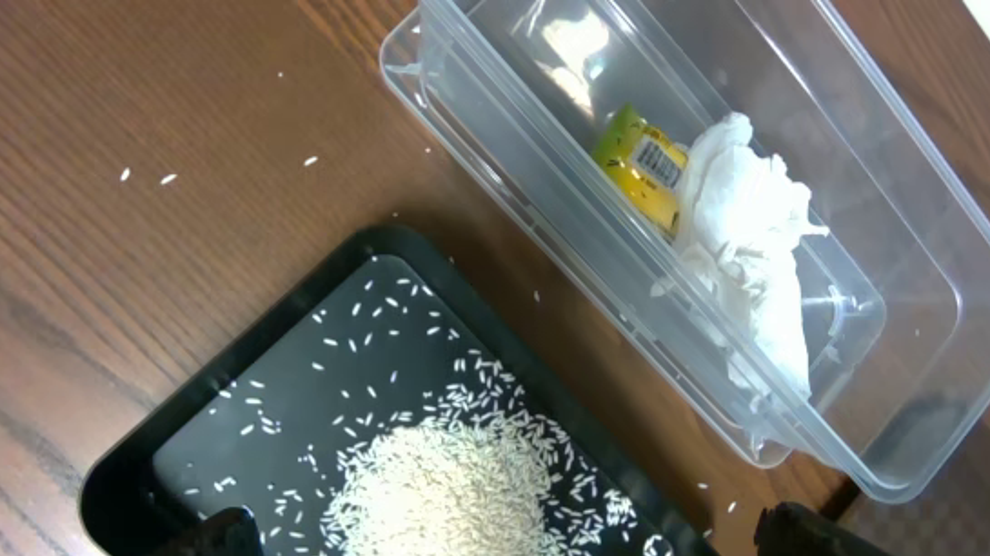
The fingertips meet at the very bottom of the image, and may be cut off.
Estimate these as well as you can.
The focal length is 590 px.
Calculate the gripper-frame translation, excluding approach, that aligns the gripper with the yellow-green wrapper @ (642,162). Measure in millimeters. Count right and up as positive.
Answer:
72, 14
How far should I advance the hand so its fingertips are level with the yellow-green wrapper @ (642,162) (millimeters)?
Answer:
245
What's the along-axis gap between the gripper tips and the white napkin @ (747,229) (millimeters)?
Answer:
225
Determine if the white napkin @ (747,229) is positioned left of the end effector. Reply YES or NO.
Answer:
NO
